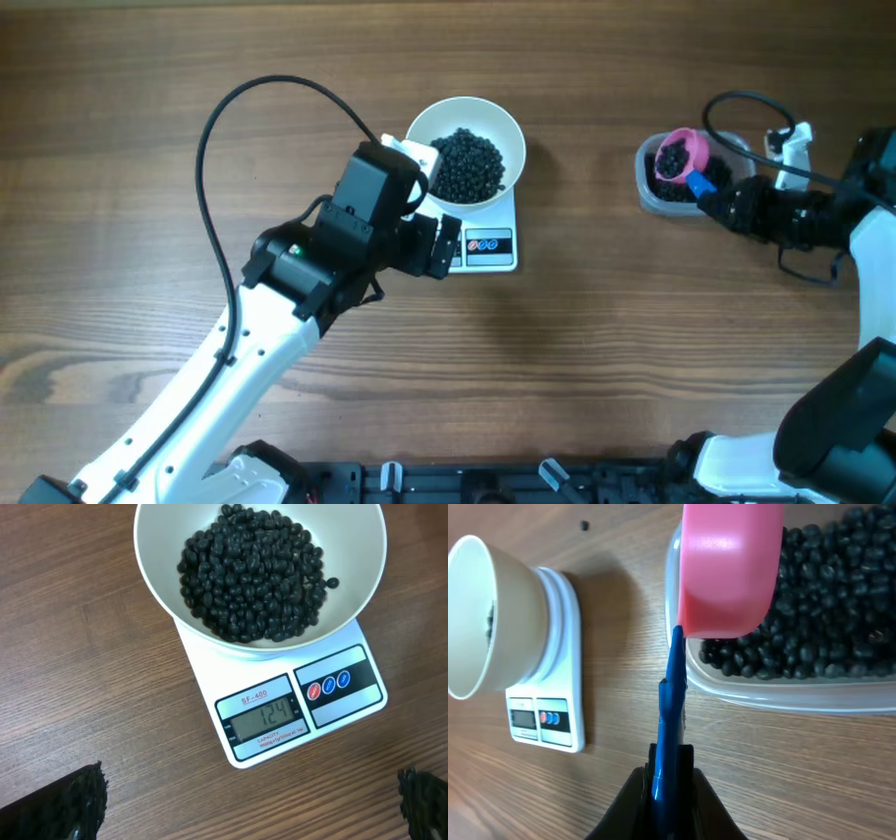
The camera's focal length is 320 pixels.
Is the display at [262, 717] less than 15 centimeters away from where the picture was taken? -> no
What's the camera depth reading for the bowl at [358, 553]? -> about 22.9 centimeters
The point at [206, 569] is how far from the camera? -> about 25.5 centimeters
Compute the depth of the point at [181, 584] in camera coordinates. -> about 26.5 centimeters
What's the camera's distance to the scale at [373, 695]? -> about 26.8 centimeters
